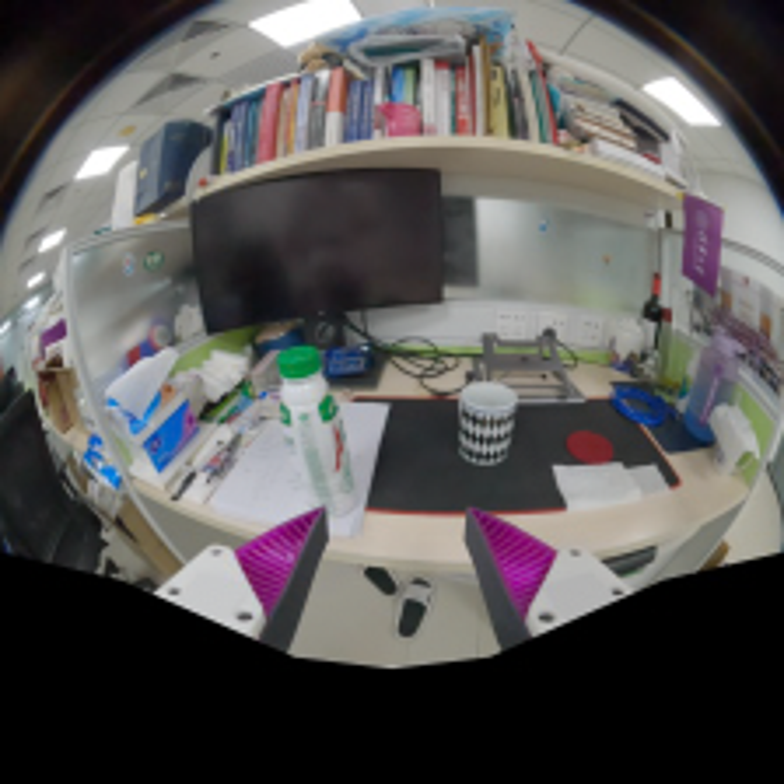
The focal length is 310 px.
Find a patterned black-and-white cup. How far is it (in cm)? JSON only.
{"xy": [488, 425], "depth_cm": 38.5}
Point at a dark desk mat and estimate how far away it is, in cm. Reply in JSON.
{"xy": [554, 456], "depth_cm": 41.1}
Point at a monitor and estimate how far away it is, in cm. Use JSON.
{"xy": [320, 246], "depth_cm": 58.3}
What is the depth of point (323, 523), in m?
0.136
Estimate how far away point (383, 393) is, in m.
0.634
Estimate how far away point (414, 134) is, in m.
0.388
